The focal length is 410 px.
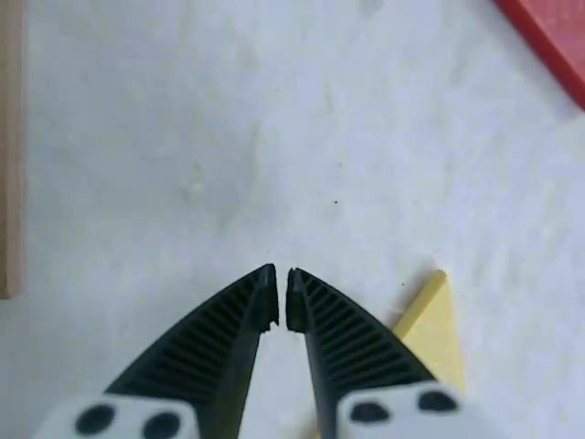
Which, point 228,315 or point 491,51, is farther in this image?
point 491,51

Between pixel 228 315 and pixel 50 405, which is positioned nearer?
pixel 228 315

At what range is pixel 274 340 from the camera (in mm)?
165

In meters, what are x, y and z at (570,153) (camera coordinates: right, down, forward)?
(0.105, -0.022, 0.154)

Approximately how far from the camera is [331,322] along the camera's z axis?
0.102 meters

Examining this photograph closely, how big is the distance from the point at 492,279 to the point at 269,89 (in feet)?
0.367

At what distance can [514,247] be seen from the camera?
16.0 centimetres

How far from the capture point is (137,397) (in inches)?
3.14

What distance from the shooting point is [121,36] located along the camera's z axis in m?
0.144

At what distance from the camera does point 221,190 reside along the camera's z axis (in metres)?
0.154

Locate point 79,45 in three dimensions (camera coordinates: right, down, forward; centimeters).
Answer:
(-7.2, -5.8, 14.4)

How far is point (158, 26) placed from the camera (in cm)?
14.4

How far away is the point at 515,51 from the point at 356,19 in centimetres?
5.8

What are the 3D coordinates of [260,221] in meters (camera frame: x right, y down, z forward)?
(-0.010, 0.003, 0.156)

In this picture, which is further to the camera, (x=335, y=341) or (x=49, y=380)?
(x=49, y=380)

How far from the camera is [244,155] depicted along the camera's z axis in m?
0.152

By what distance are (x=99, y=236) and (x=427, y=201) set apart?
4.87 inches

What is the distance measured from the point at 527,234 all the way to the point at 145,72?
0.503ft

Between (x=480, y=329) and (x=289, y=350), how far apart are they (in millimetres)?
76

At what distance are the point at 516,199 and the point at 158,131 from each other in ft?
0.443

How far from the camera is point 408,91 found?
149 millimetres
